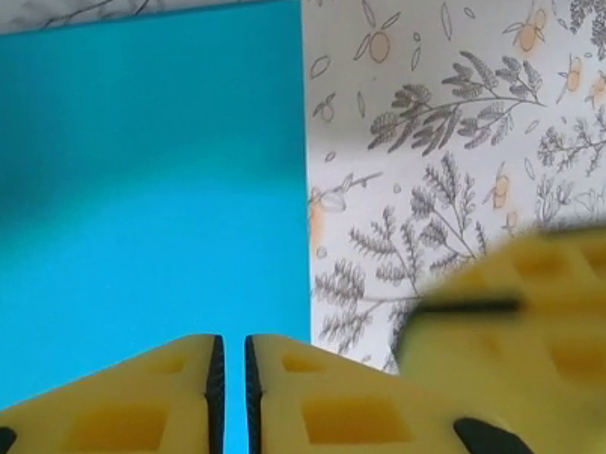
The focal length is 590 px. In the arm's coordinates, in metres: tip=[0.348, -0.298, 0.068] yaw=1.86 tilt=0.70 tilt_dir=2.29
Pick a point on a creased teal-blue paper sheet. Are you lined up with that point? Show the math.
Creased teal-blue paper sheet: at (106, 172)
Going straight down, the gripper lands at: (112, 275)
Gap right in the image ≈ 0.000 m
Gap up in the image ≈ 0.023 m
Image right, in the arm's axes = (cos(yaw), sin(yaw)) = (cos(1.86), sin(1.86)) = (-0.285, 0.958)
Image up, in the arm's axes = (-sin(yaw), cos(yaw)) = (-0.958, -0.285)
Move = gap right × image right + gap up × image up = 0.000 × (-0.285, 0.958) + 0.023 × (-0.958, -0.285) = (-0.022, -0.007) m
Goal = tip + move = (0.348, -0.298) + (-0.022, -0.007) = (0.326, -0.305) m
Length of the move = √((-0.022)² + (-0.007)²) = 0.023 m
Lined up (within 0.02 m)? 0.023 ≥ 0.02, so no
